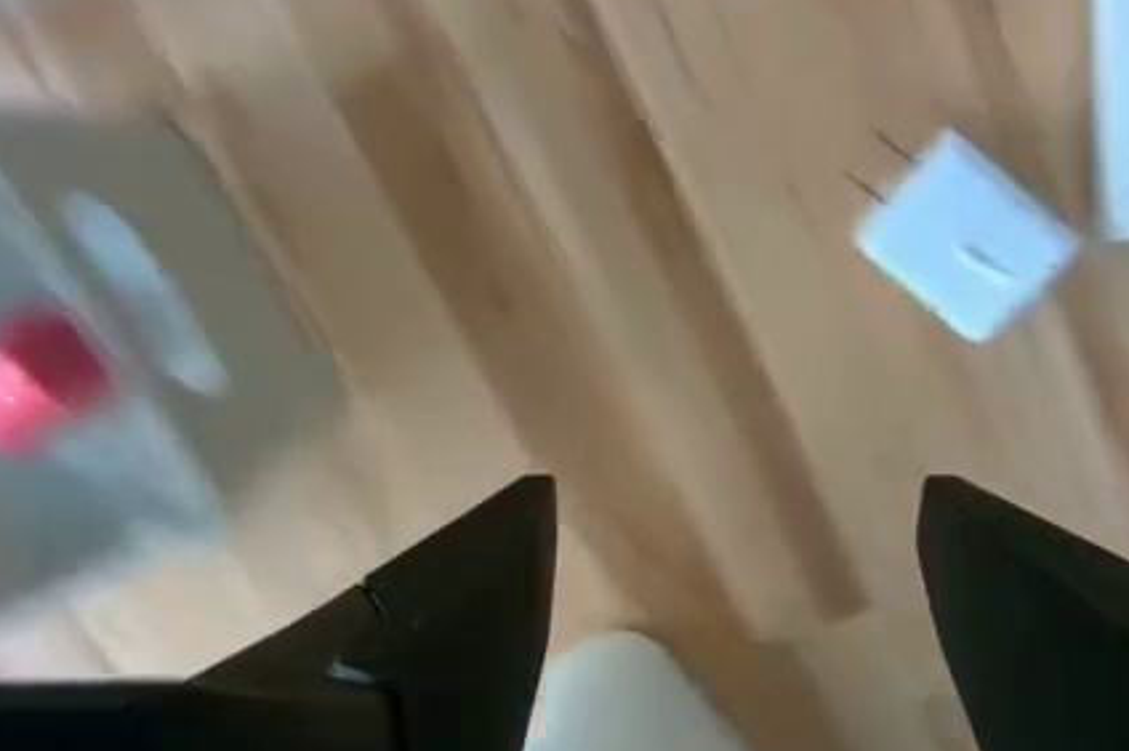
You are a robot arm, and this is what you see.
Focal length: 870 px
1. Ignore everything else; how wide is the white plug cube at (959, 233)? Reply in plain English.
To grasp the white plug cube at (959, 233), the gripper must open about 4.7 centimeters.
